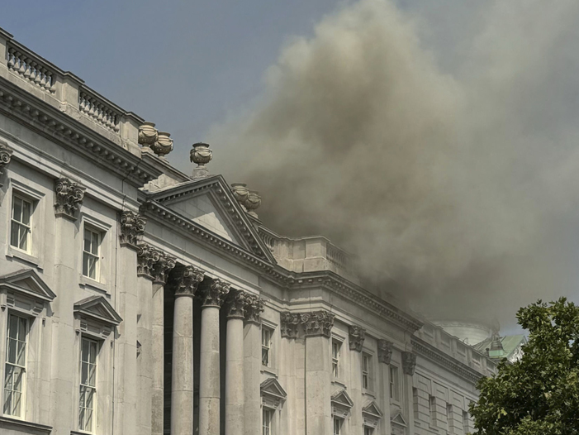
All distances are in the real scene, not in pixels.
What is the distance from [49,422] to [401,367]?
1267 inches

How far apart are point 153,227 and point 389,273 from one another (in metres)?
17.8

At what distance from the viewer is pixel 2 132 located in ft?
101

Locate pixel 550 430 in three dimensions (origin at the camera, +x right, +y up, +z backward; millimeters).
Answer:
(7516, -6128, -35024)

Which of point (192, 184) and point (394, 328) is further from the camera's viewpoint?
point (394, 328)

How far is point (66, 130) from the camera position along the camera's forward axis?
3306 cm

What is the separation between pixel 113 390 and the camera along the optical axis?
34364 millimetres

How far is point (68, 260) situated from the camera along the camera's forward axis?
3282 centimetres

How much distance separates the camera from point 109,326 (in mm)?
34620

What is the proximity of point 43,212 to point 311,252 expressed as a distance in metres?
22.1

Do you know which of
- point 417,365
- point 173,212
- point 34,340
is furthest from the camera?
point 417,365

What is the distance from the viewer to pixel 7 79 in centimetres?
3101

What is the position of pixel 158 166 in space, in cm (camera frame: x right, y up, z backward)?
(-459, 177, -4196)

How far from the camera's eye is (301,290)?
171 ft

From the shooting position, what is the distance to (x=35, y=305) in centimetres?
3132

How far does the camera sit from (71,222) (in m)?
33.3

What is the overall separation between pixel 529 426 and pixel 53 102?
16.6m

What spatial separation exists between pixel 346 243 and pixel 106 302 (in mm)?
22551

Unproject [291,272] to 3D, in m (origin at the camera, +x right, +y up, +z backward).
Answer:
(0.07, -2.34, -51.49)

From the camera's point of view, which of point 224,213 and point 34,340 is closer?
point 34,340

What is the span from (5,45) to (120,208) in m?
6.54

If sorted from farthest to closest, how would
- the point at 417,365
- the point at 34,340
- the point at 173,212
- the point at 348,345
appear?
the point at 417,365 → the point at 348,345 → the point at 173,212 → the point at 34,340

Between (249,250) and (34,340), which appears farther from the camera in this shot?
(249,250)
